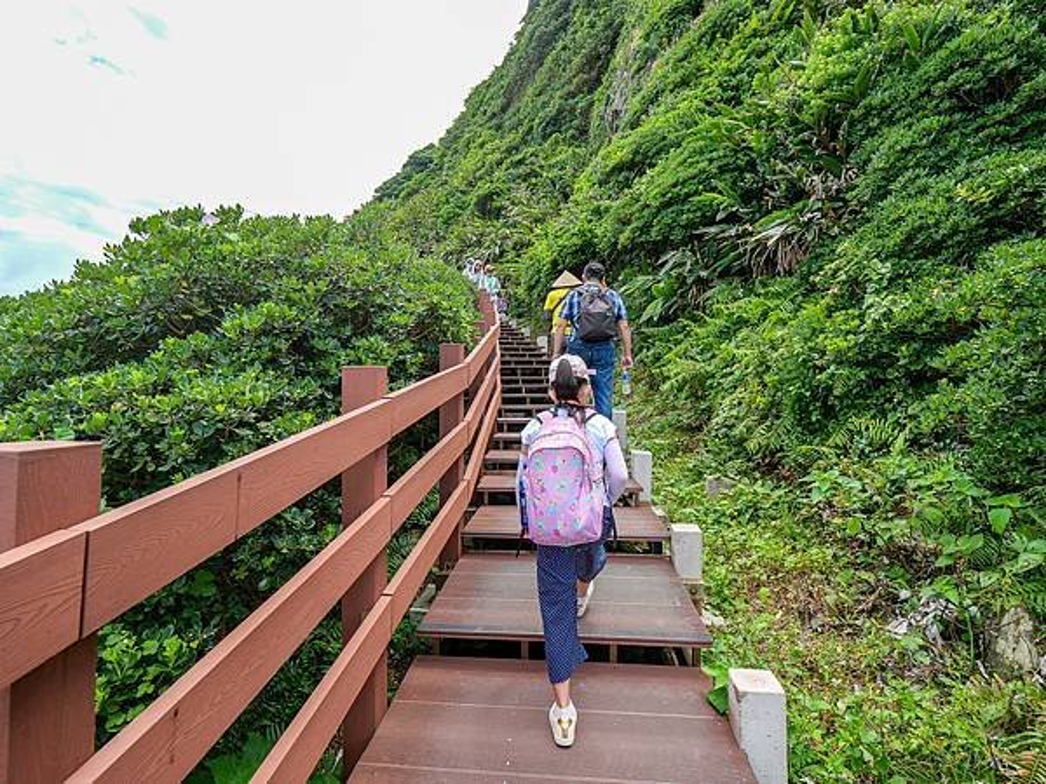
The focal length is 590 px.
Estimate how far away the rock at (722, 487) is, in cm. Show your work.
Edge pixels: (704, 485), (735, 484)
True size ≈ 23.6 cm
Size in pixels = √((735 - 704)² + (485 - 484)²) = 31 px
Depth = focal length × true size / size in pixels = 590 × 23.6 / 31 = 449.2 cm
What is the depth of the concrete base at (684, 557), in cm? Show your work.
Edge pixels: (686, 523), (688, 584)
True size ≈ 34.6 cm
Size in pixels = √((688 - 686)² + (584 - 523)²) = 61 px
Depth = focal length × true size / size in pixels = 590 × 34.6 / 61 = 334.7 cm
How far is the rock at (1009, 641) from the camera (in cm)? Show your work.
Edge pixels: (1014, 607), (1014, 674)
True size ≈ 28.0 cm
Size in pixels = 674 - 607 = 67 px
Depth = focal length × true size / size in pixels = 590 × 28.0 / 67 = 246.6 cm
